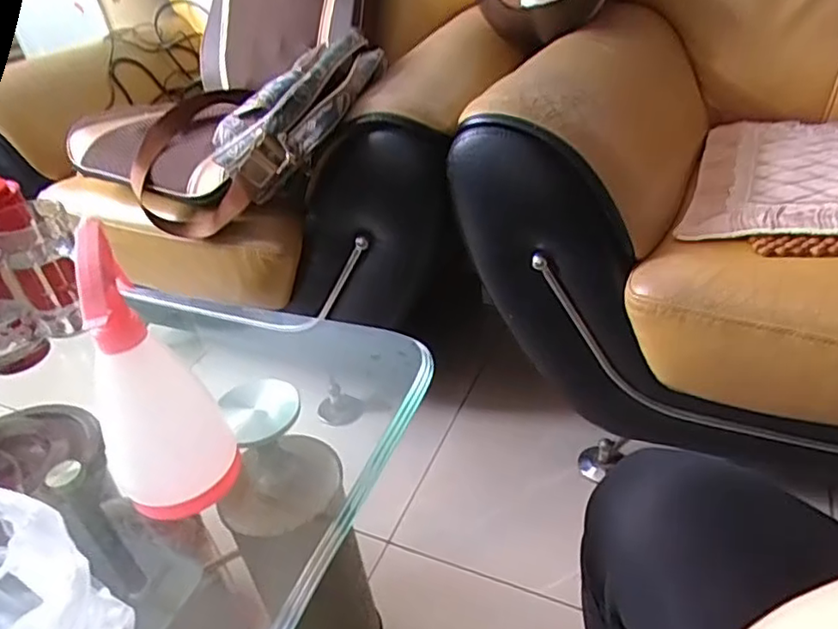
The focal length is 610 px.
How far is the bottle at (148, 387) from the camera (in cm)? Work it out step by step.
Edge pixels: (76, 230), (223, 497)
True size ≈ 20.5 cm
Apparent size = √((223 - 76)² + (497 - 230)²) = 305 px
Distance from the camera = focal length × true size / apparent size = 610 × 20.5 / 305 = 41.0 cm
